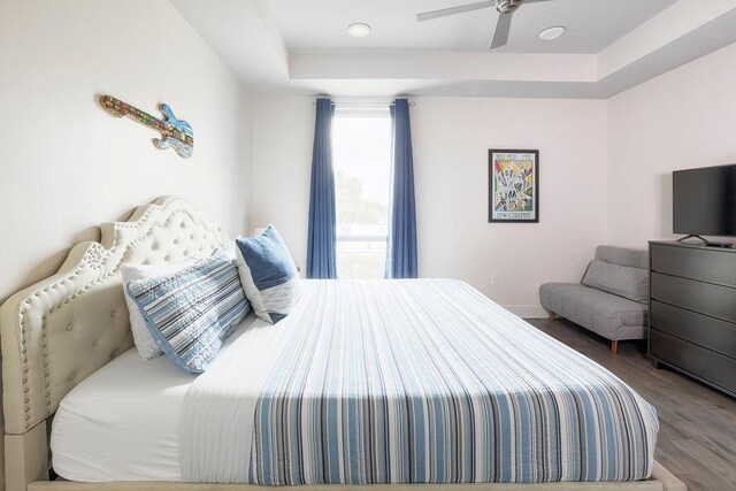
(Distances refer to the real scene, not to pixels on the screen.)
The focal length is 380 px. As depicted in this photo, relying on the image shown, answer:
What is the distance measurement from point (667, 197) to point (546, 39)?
70.5 inches

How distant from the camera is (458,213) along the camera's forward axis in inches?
164

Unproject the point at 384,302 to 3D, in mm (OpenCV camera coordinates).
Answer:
(102, 352, 2303)

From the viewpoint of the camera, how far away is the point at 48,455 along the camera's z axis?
1206 millimetres

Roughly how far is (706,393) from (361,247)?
119 inches

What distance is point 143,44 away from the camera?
6.40ft

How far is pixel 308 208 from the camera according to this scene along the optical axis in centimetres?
405

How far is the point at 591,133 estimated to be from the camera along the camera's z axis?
418 cm

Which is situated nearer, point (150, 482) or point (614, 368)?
point (150, 482)

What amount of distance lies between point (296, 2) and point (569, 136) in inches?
124

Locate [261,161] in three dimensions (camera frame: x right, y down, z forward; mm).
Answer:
(-1150, -908, 4070)

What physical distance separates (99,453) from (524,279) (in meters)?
4.05

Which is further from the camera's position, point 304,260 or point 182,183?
point 304,260

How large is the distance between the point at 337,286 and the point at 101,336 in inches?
61.4

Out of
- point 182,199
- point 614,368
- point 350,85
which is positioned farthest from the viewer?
point 350,85

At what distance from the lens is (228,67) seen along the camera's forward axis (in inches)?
128

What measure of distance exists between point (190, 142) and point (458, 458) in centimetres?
237

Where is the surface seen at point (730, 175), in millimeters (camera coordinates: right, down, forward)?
(2488, -481, 2582)

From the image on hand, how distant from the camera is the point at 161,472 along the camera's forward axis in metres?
1.13

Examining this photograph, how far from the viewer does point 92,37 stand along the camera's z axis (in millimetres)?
1572

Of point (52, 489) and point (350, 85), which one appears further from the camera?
point (350, 85)

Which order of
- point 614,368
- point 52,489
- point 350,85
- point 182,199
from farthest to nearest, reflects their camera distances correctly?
point 350,85, point 614,368, point 182,199, point 52,489

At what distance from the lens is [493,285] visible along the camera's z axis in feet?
13.9
